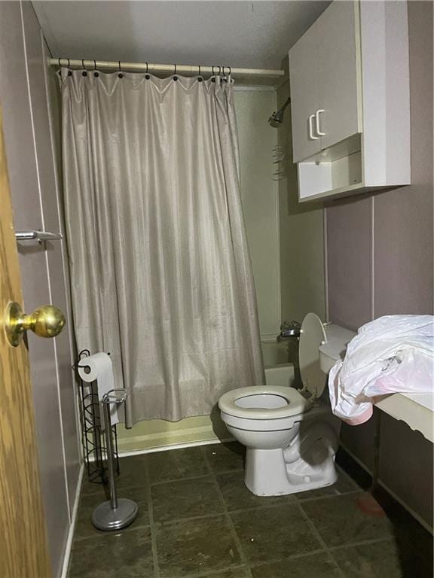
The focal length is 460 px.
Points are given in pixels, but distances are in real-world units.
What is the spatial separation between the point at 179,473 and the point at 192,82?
2.08 metres

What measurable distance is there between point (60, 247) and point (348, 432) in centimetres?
176

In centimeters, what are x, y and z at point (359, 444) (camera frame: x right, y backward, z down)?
(72, -231, 79)

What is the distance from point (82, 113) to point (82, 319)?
107cm

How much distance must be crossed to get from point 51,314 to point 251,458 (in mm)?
1617

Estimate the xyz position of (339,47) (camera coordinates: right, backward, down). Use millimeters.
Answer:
(470, -1752, -927)

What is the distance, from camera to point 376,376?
1.34m

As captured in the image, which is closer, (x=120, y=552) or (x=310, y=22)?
(x=120, y=552)

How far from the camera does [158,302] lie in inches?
99.5

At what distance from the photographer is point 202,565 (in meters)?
1.71

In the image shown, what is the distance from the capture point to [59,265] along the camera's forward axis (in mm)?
2189

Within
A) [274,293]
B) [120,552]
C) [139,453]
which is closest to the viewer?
[120,552]

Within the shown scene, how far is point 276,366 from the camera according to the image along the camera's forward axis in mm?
2736

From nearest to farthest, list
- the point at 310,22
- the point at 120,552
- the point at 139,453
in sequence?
1. the point at 120,552
2. the point at 310,22
3. the point at 139,453

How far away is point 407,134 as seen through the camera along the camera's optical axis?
171 centimetres

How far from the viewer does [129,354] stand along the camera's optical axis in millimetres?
2479

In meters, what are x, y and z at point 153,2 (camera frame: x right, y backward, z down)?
(-0.27, -1.92, -1.21)

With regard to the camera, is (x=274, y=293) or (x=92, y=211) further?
(x=274, y=293)

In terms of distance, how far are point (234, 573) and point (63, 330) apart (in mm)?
1244

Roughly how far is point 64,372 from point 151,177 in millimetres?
1100

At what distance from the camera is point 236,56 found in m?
2.53

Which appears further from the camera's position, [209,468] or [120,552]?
[209,468]

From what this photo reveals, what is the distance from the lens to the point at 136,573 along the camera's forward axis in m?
1.70
